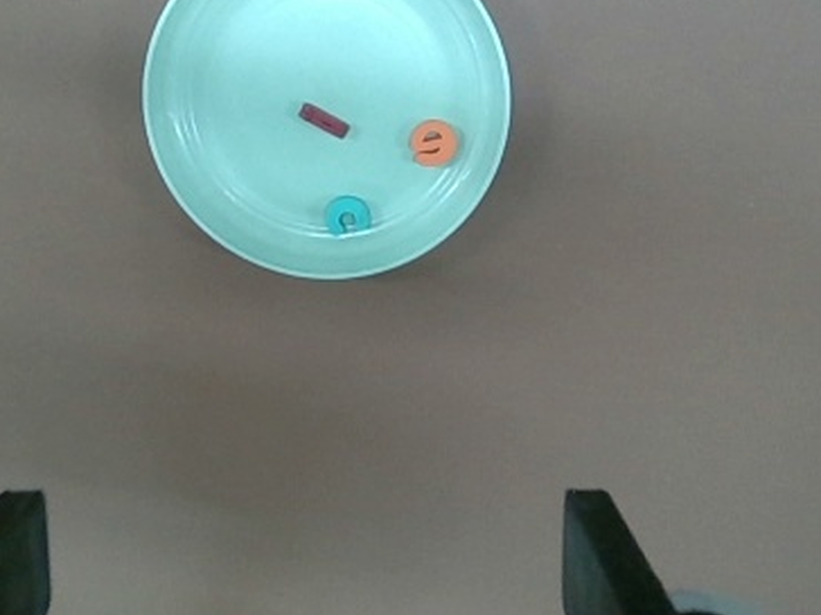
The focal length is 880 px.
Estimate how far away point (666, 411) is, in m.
0.54
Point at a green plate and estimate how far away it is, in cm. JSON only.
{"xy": [334, 16], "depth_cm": 47.6}
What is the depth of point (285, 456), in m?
0.56
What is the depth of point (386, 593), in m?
0.58
